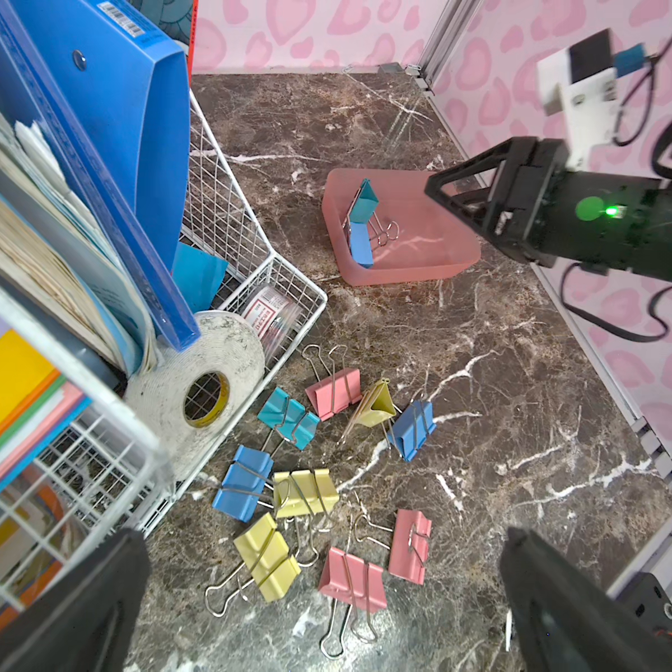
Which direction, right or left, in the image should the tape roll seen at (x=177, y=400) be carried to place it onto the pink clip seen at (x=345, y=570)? Right.
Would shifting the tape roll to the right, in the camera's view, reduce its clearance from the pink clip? Yes.
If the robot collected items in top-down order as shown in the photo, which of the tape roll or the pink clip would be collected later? The pink clip.
